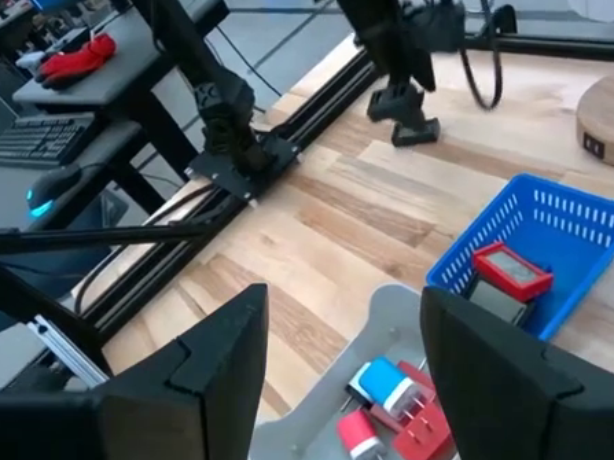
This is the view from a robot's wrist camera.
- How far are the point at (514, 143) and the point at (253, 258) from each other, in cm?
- 37.3 cm
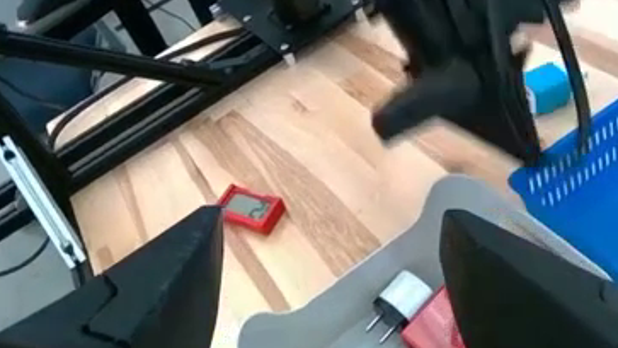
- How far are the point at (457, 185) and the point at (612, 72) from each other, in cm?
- 23.8 cm
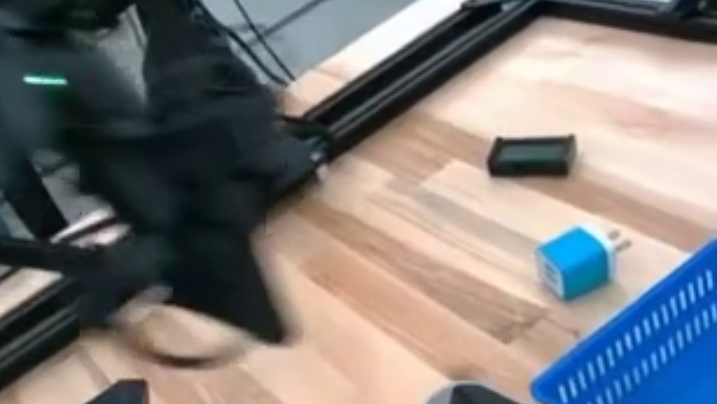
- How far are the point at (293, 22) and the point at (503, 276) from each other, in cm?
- 288.6 cm
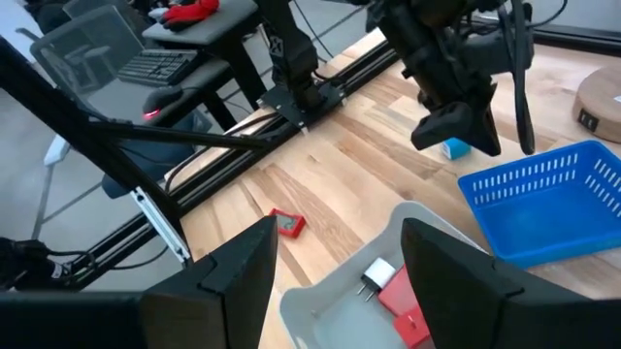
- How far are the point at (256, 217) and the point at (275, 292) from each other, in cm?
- 15.0 cm
